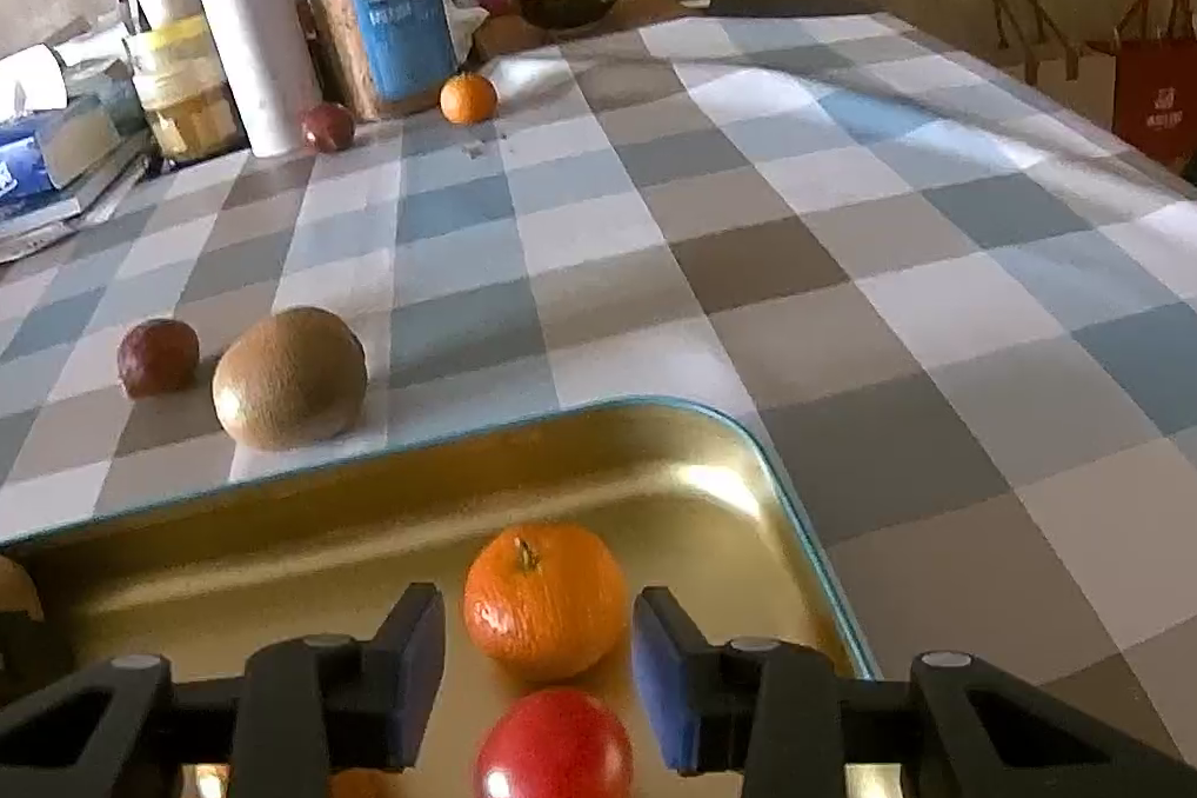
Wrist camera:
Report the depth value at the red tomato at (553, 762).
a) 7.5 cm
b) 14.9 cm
b
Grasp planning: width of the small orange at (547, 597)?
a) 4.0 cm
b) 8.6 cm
a
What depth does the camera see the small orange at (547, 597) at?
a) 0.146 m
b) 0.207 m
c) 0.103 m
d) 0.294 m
b
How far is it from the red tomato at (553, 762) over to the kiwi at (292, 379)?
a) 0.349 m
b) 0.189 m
b
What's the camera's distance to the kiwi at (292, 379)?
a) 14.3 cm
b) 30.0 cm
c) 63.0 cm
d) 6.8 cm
b
